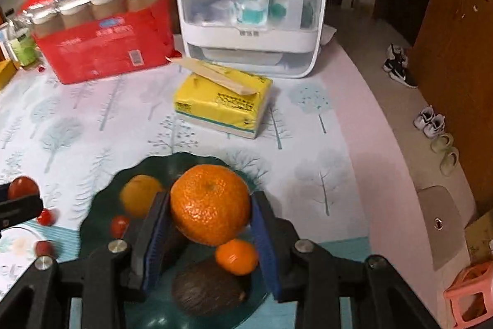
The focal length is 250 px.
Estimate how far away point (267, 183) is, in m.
0.326
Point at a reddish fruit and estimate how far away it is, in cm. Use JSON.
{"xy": [23, 186], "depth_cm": 15.1}
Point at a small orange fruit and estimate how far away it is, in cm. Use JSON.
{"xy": [209, 198], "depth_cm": 10.3}
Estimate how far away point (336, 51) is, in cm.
52.3
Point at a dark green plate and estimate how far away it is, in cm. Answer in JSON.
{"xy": [157, 320], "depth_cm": 21.0}
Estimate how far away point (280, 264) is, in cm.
6.9
